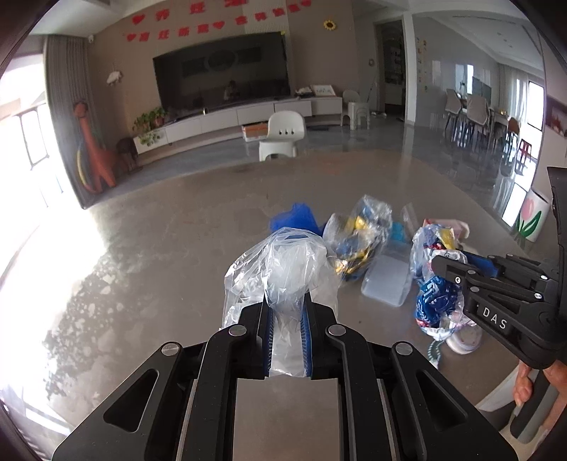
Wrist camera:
1. Depth to the spot at pixel (379, 101), please. (Unit: cm) Answer in a sentence.
Relative to the camera, the spot at pixel (379, 101) sits at a depth of 351.0 cm.
2. From this vantage point, how far off is the spot at pixel (214, 148), in cm? Answer in a sentence.
The distance between the lens and the spot at pixel (214, 148) is 231.3 cm.
3. distance camera the spot at pixel (300, 193)
(Unit: cm) Answer in a sentence.
Measured from the camera, the spot at pixel (300, 193) is 45.9 cm away.
